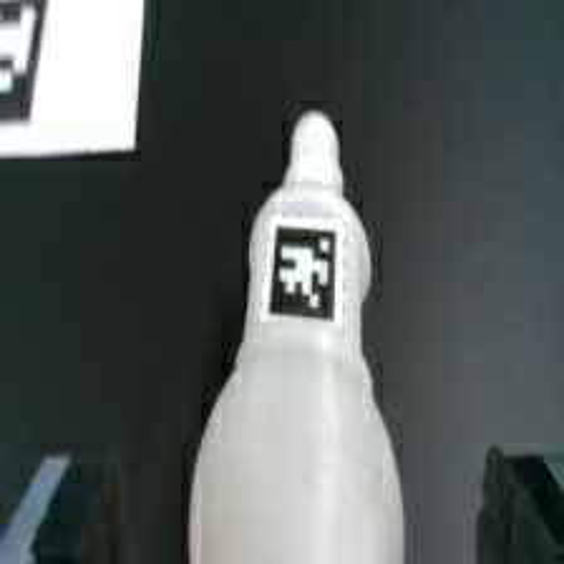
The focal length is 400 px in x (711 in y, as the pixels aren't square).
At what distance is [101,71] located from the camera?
0.201m

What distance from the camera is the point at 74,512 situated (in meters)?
0.070

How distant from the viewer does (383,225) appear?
180 millimetres

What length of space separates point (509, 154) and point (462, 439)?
87mm

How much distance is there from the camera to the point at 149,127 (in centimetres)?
19.3

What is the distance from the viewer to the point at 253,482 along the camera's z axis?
9.6cm

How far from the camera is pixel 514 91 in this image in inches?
7.95

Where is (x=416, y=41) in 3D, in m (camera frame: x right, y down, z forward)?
(0.069, -0.070, 0.211)

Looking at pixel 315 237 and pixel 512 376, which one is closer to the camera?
pixel 315 237

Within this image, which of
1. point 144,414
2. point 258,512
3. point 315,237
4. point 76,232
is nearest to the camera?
point 258,512

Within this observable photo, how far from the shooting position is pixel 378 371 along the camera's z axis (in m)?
0.161

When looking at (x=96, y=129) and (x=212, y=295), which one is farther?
(x=96, y=129)

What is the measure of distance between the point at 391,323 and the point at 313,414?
2.98 inches

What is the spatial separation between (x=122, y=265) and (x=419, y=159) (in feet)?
0.454

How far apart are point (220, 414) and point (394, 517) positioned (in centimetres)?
4.7

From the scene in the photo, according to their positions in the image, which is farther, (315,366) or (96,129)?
(96,129)

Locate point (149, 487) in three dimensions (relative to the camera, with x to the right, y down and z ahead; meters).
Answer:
(-0.050, 0.043, 0.147)

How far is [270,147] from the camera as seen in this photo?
191 millimetres

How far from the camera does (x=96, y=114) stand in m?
0.194

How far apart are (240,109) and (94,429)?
0.104 meters

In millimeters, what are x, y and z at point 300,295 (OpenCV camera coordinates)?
(5, 3, 121)

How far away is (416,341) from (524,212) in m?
0.066

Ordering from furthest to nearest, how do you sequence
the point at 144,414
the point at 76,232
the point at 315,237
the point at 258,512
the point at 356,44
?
the point at 356,44, the point at 76,232, the point at 144,414, the point at 315,237, the point at 258,512
